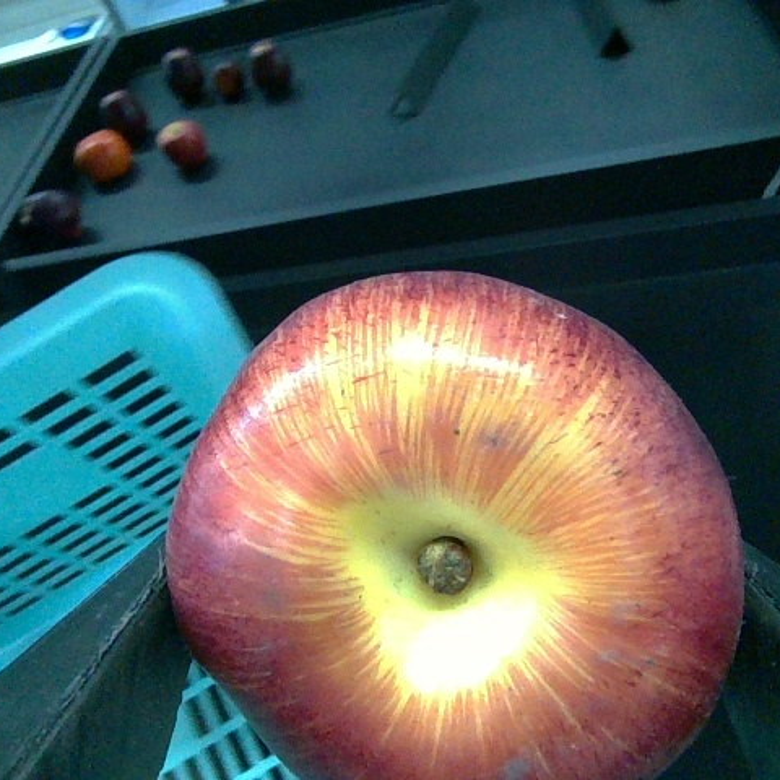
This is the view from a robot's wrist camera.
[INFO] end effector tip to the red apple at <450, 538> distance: 2.5 centimeters
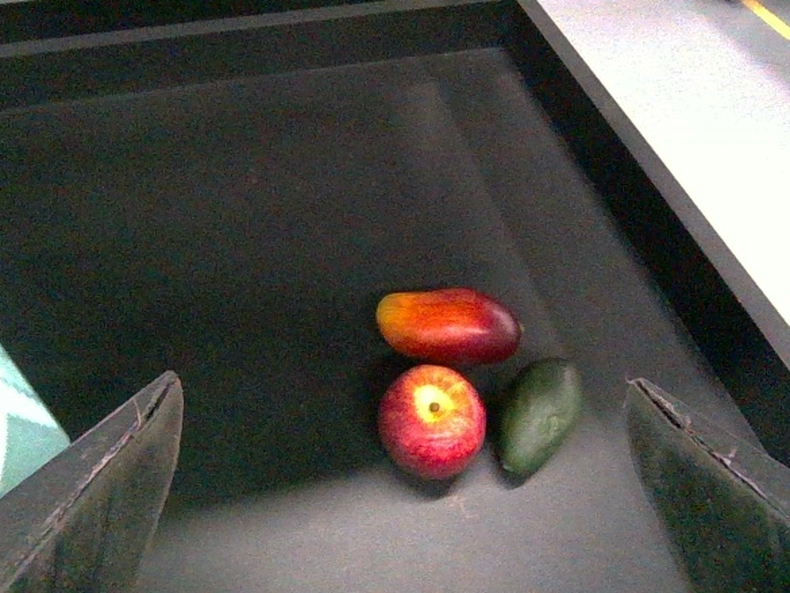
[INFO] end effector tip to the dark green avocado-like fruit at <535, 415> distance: 34.1 centimeters
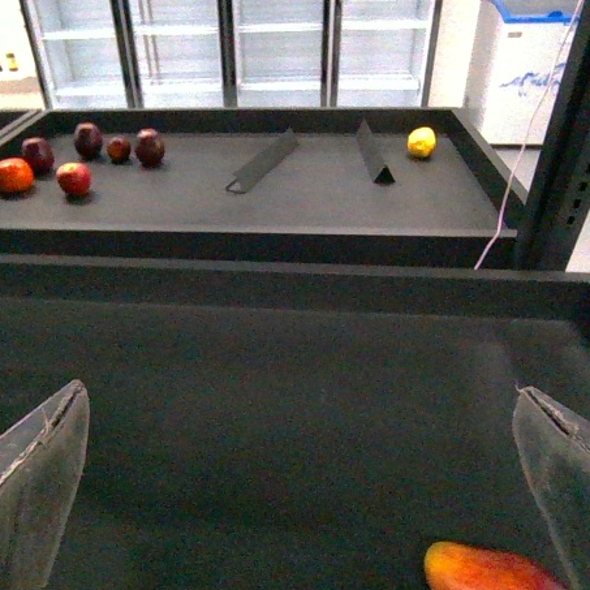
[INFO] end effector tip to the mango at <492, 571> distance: 43.8 centimeters
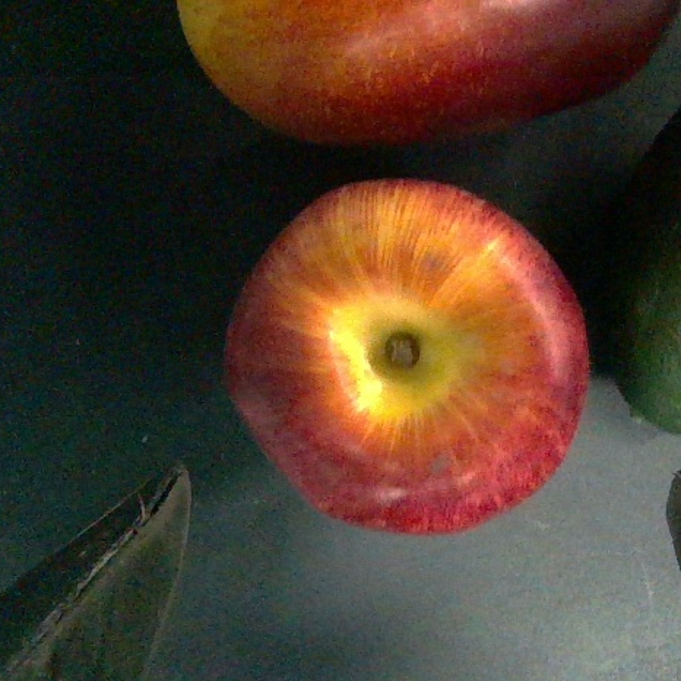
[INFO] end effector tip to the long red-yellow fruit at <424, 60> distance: 7.9 centimeters
